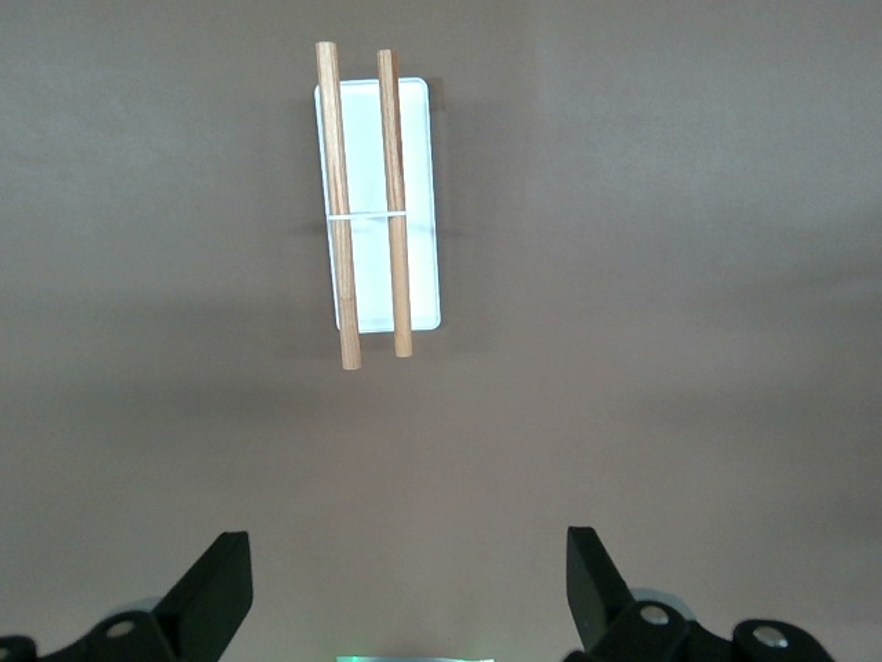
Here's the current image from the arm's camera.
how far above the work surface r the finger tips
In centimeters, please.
39.2

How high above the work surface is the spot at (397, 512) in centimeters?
0.0

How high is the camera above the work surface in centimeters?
53.8

